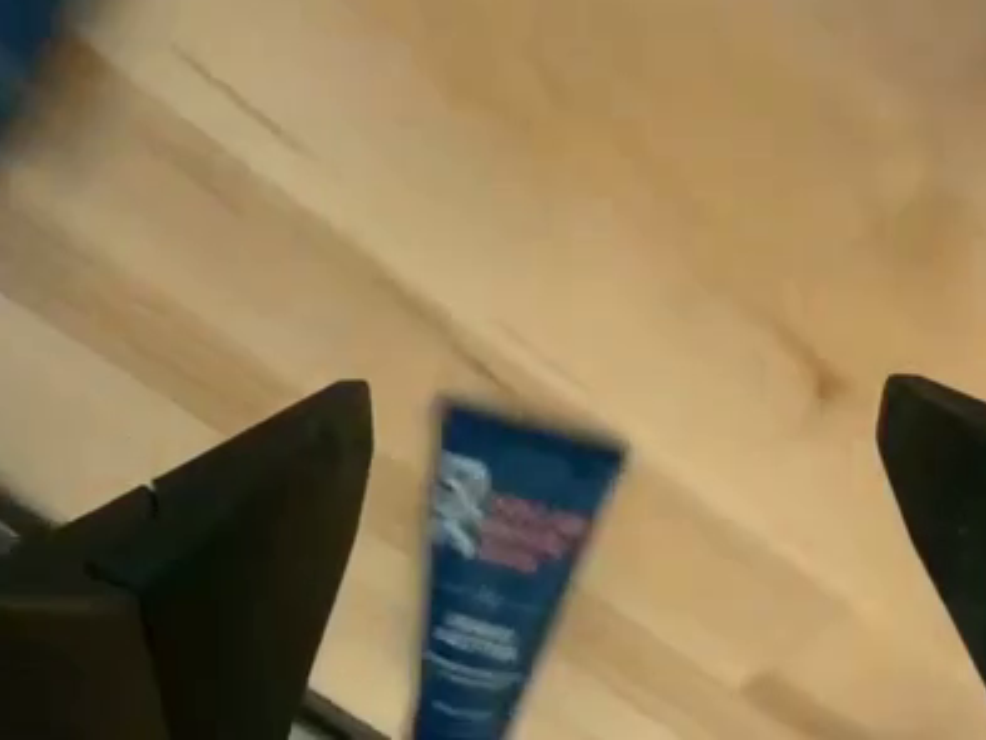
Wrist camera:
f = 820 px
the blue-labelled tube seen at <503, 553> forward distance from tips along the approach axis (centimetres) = 7.4
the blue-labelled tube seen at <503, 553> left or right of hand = left
